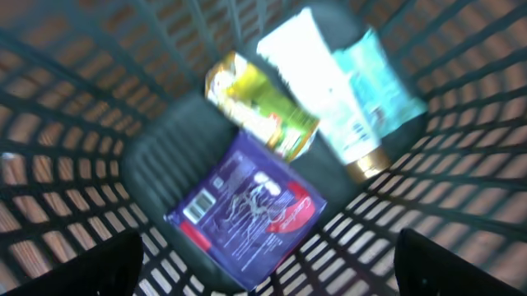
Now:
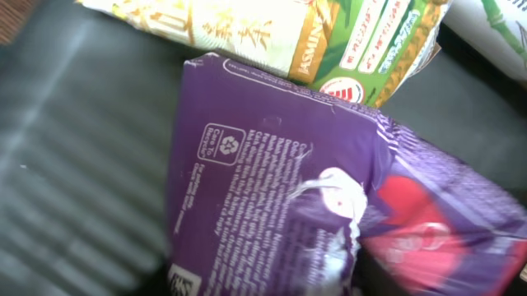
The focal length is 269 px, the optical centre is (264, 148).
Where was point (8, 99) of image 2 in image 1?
[163, 113]
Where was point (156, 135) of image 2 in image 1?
[212, 143]
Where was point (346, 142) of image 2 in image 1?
[275, 163]
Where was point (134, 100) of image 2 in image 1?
[208, 127]
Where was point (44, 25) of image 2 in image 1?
[187, 92]
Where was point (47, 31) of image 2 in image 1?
[187, 94]
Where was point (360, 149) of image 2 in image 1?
[278, 166]
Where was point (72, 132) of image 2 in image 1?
[180, 132]
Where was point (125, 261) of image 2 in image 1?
[184, 188]
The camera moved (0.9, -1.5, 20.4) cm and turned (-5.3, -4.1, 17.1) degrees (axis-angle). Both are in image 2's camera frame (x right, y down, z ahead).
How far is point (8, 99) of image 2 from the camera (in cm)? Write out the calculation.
In image 1: (163, 113)
Lens distortion: small
Corrected for the turn = (163, 113) rotated by (5.3, 4.1, -17.1) degrees = (174, 117)
Shift in x = 174 - 8 = 166 px
Pixels from centre = 174 - 264 = -90 px
Depth = (focal length × move right - pixels from centre × move ahead) / shift = (269 × 0.9 - (-90) × 20.4) / 166 = (242.1 - (-1836)) / 166 = 2078.1 / 166 = 12.5 cm
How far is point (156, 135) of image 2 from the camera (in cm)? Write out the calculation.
In image 1: (212, 143)
Lens distortion: small
Corrected for the turn = (212, 143) rotated by (5.3, 4.1, -17.1) degrees = (228, 131)
Shift in x = 228 - 156 = 72 px
Pixels from centre = 228 - 264 = -36 px
Depth = (focal length × move right - pixels from centre × move ahead) / shift = (269 × 0.9 - (-36) × 20.4) / 72 = (242.1 - (-734.4)) / 72 = 976.5 / 72 = 13.6 cm
